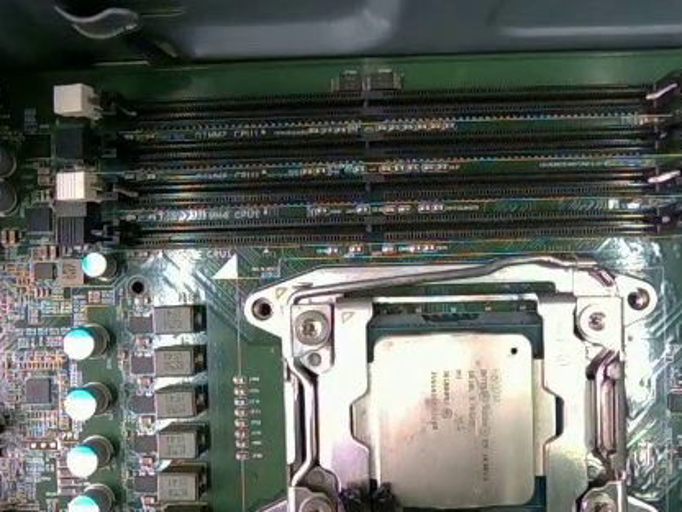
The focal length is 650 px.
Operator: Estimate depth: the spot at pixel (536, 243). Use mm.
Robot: Around 163 mm.
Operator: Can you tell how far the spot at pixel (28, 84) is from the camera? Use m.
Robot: Around 0.171 m.
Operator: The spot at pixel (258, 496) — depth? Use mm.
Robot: Around 161 mm.
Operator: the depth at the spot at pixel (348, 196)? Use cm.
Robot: Around 16.5 cm.
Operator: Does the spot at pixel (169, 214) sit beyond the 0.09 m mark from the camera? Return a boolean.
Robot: True
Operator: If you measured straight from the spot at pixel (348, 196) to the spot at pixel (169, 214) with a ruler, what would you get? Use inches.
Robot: Around 1.8 in.
